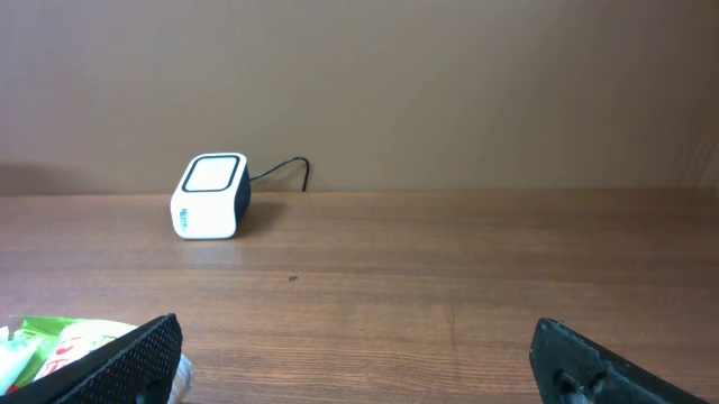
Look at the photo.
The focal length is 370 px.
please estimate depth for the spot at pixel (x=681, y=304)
356 mm

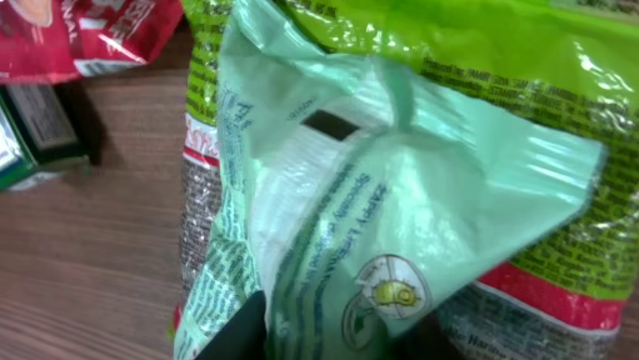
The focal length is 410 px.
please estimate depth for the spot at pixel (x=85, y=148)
167 mm

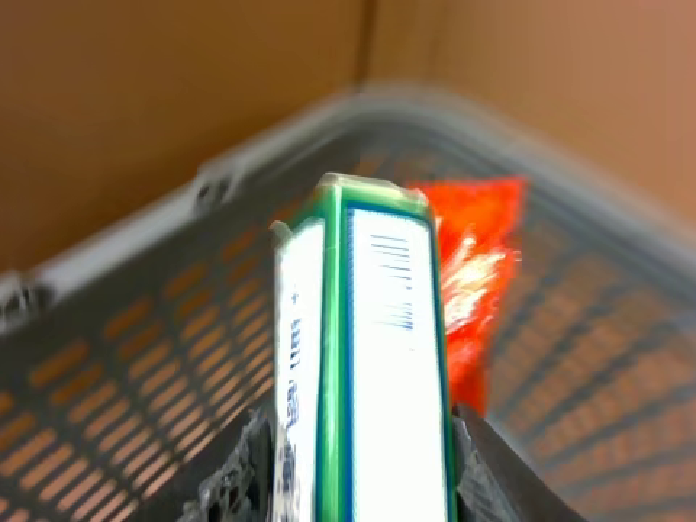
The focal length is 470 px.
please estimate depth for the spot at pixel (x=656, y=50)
387 mm

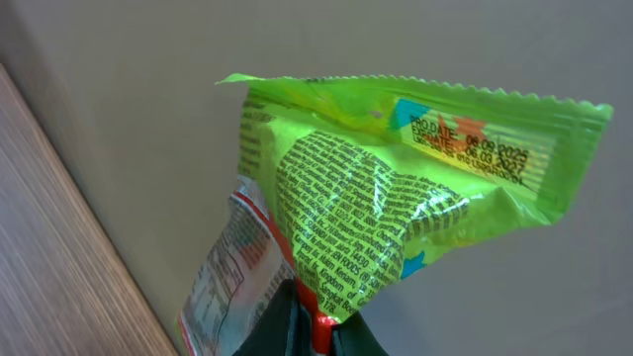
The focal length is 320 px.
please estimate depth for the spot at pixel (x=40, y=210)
284 mm

